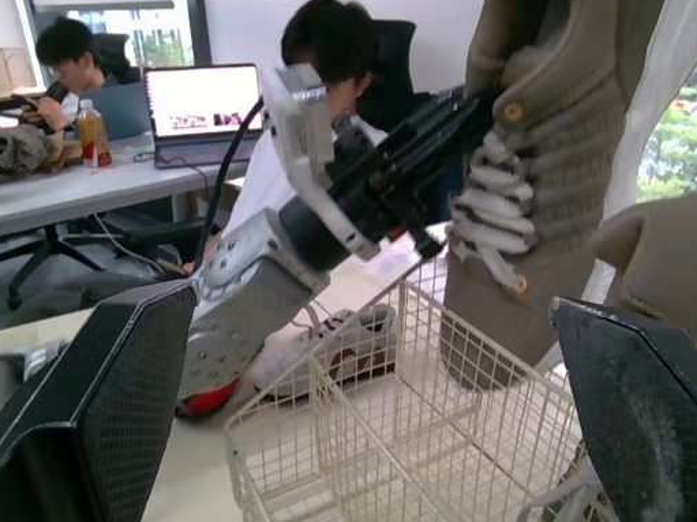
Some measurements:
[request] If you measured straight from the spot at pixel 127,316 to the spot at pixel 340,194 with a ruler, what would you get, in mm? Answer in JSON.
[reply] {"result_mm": 205}
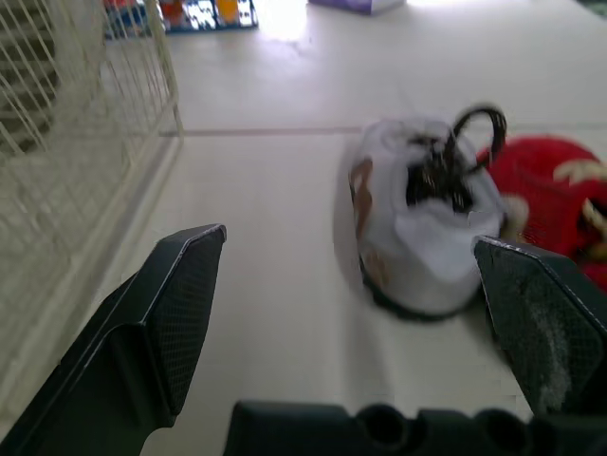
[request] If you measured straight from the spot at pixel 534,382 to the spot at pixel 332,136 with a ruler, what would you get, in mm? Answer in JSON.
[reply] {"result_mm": 209}
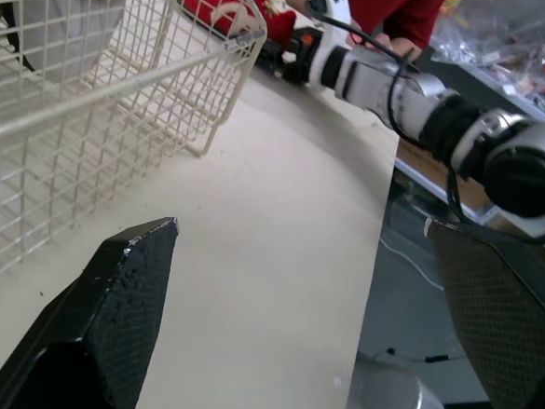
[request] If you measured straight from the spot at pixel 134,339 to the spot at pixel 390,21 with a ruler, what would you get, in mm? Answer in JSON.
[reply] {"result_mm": 985}
